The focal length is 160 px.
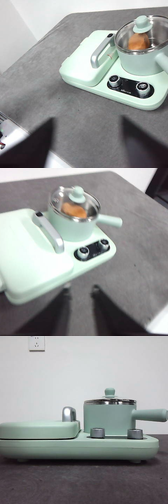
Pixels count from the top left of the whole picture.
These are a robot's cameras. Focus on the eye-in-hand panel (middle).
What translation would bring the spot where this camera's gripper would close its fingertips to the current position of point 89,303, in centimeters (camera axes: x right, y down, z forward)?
(1.4, 11.0, 30.9)

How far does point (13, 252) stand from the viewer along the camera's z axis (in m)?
0.376

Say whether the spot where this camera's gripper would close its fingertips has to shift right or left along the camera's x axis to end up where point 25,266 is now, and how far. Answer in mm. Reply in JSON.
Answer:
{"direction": "left", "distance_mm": 131}

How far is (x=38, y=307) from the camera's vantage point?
0.396 meters

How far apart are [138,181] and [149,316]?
1.304 m

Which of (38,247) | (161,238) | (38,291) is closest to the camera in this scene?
(38,291)

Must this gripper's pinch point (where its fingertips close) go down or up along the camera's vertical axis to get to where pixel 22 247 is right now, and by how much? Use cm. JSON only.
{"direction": "up", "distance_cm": 4.0}

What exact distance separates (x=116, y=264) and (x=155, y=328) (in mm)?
218

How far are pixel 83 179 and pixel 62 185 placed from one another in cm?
16.9

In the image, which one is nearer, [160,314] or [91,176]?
[160,314]

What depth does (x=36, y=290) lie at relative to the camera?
0.351m

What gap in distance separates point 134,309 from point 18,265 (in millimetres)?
334

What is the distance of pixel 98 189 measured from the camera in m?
0.884

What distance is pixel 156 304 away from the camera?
0.480m

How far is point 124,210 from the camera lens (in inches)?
31.43

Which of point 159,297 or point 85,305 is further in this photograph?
point 159,297

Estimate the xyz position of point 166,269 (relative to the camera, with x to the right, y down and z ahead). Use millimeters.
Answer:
(301, 66, 591)

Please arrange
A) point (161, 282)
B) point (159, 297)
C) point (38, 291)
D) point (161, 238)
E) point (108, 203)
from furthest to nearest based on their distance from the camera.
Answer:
point (108, 203) → point (161, 238) → point (161, 282) → point (159, 297) → point (38, 291)

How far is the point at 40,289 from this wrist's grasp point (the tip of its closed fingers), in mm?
261

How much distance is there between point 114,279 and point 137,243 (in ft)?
0.756

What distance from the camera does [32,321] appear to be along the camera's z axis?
7.6 cm

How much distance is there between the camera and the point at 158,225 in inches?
30.93

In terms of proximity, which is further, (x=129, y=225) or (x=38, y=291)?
(x=129, y=225)

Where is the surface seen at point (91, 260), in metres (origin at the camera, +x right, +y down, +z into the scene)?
(0.023, 0.024, 0.459)

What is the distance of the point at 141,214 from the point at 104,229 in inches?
10.76

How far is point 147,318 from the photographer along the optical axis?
0.445 metres

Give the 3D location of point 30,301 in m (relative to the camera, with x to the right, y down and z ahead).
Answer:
(-0.135, 0.125, 0.401)
